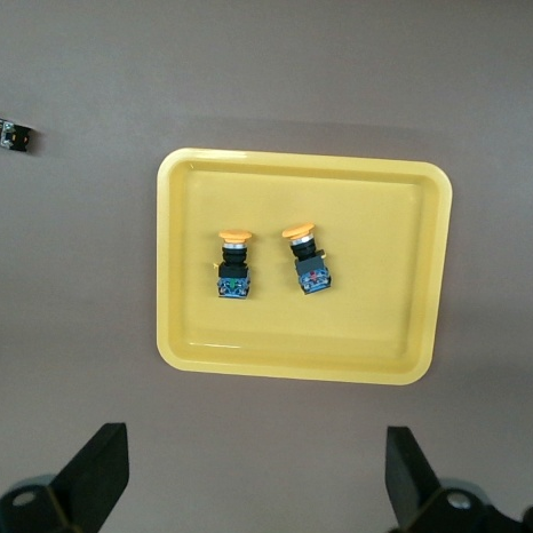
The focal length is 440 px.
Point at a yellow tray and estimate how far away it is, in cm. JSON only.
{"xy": [365, 331], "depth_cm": 55.4}
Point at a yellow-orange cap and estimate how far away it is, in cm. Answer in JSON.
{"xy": [233, 237], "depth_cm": 50.8}
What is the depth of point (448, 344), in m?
0.55
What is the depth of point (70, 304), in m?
0.56
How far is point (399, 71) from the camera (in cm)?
49.4
